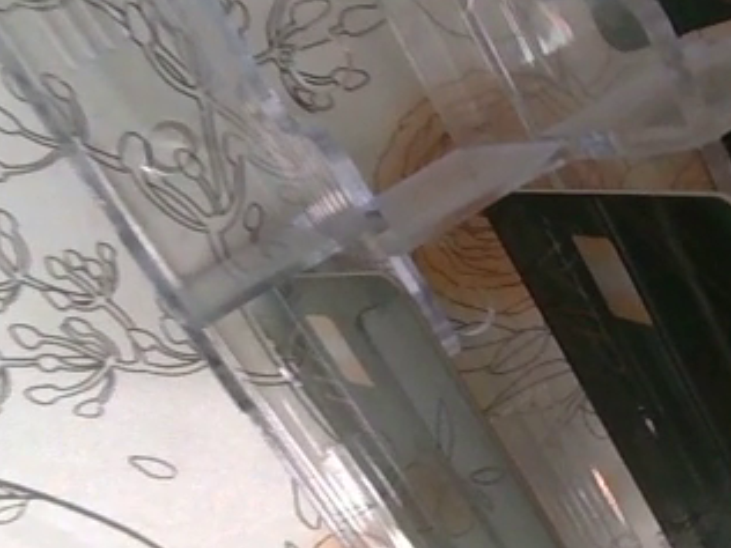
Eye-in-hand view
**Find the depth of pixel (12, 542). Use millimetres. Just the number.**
144

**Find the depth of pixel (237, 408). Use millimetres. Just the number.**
144

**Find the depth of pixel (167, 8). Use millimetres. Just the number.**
132

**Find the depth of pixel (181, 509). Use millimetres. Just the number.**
146

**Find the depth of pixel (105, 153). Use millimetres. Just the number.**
135

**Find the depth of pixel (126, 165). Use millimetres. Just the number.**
136

